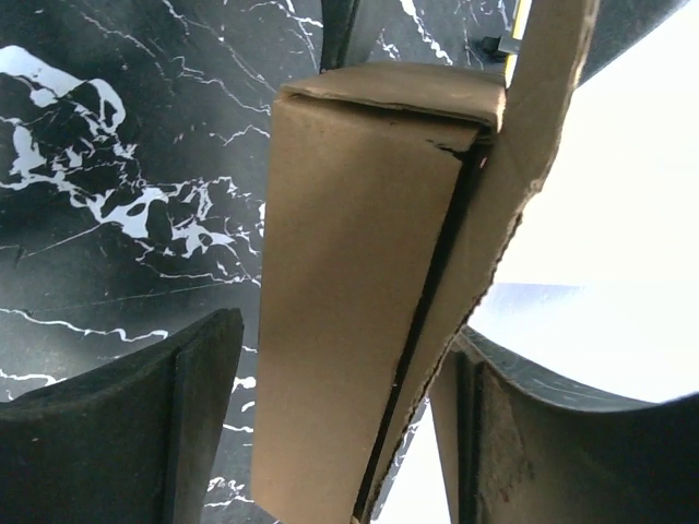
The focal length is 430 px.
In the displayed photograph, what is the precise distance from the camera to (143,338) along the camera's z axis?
234 millimetres

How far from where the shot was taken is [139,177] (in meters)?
0.21

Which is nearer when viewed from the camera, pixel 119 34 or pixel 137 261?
pixel 119 34

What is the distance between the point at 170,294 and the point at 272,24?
16.0 cm

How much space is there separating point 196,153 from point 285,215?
0.14 meters

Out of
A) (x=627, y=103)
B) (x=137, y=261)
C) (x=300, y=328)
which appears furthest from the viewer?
(x=627, y=103)

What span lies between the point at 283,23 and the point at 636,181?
44.5 centimetres

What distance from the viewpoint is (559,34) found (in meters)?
0.06

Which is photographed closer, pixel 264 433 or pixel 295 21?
pixel 264 433

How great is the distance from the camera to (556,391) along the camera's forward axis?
76 mm

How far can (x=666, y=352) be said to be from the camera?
0.48m

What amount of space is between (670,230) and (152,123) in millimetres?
572

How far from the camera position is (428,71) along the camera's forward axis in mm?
137

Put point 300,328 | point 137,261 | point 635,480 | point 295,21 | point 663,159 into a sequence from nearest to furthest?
point 635,480
point 300,328
point 137,261
point 295,21
point 663,159

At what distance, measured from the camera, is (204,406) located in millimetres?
115

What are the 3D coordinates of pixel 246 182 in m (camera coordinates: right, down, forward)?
(-0.062, -0.049, 0.255)

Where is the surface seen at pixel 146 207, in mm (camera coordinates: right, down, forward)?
(-102, -29, 215)

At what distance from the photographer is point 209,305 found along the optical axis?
0.853 ft

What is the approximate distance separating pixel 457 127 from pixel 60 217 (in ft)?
0.58

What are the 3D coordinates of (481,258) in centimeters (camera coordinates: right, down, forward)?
(2.1, -0.1, 7.0)

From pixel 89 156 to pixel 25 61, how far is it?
40 millimetres

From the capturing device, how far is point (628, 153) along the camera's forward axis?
0.47 meters

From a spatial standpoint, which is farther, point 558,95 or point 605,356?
point 605,356
